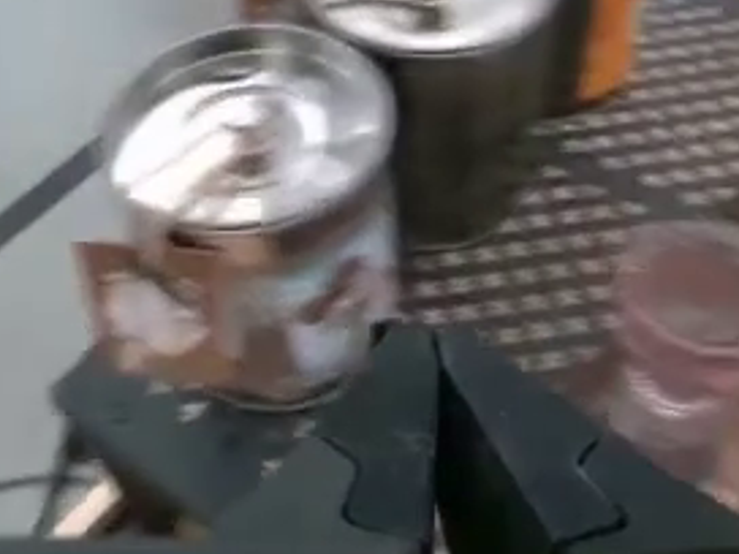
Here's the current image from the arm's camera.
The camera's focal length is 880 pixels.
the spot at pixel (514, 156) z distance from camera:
29.6 cm
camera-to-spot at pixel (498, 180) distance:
30.0 cm
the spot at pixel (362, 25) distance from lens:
25.3 cm
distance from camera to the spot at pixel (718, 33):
37.4 cm
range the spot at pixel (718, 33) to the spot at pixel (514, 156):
14.3 cm
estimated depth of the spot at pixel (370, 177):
21.9 cm
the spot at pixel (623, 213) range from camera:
31.8 cm
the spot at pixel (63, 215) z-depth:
162.2 cm
